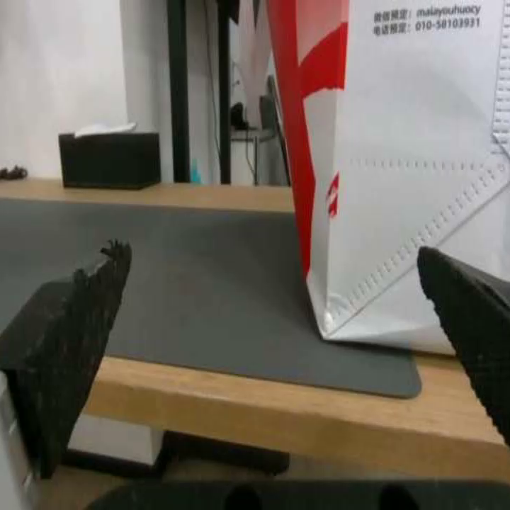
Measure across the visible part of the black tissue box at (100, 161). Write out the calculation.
True size ~ 22.5 cm
Opposite edges: (60, 162), (159, 160)
Apparent size = sqrt((159 - 60)**2 + (162 - 160)**2) = 99 px
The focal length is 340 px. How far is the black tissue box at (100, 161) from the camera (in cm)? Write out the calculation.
Depth = focal length * true size / apparent size = 340 * 22.5 / 99 = 77.3 cm
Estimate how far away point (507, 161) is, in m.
0.21
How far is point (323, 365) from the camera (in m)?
0.25
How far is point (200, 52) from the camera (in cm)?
125.9
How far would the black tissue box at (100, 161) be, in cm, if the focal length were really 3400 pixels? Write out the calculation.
Depth = focal length * true size / apparent size = 3400 * 22.5 / 99 = 772.7 cm
